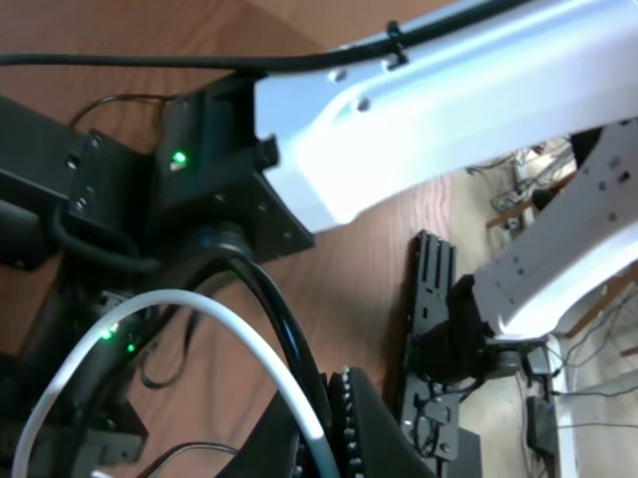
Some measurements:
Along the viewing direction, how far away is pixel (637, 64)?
about 143mm
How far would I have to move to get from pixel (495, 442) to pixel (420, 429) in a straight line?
about 1603mm
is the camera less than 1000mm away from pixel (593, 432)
no
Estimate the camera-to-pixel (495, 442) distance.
about 1762mm
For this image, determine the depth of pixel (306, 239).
about 186mm
